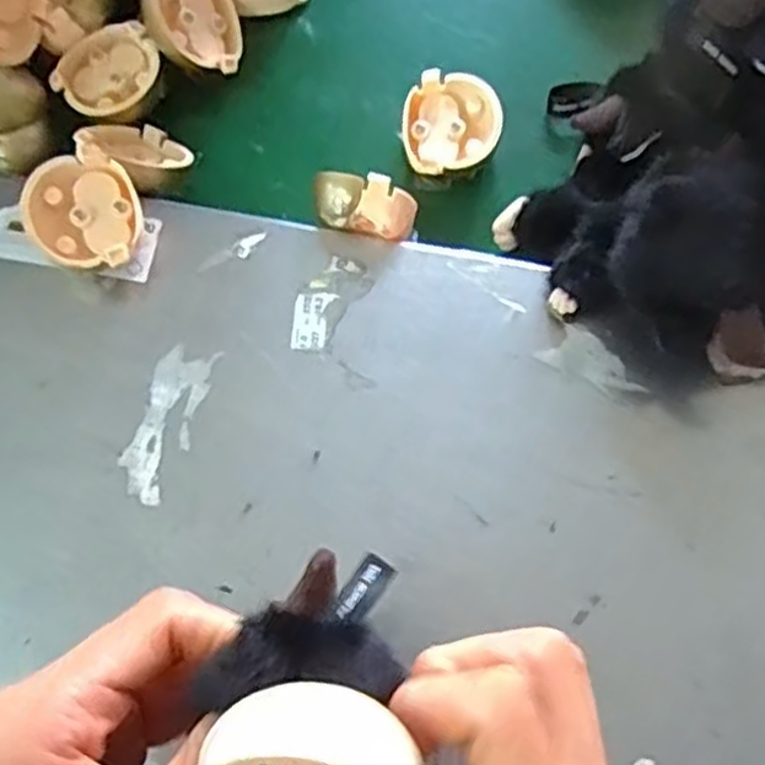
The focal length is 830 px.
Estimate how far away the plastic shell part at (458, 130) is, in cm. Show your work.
Edges: (435, 68), (435, 178)
Physical size ≈ 5.4 cm
Apparent size = 178 - 68 = 110 px
Distance = focal length · physical size / apparent size = 830 · 5.4 / 110 = 40.7 cm
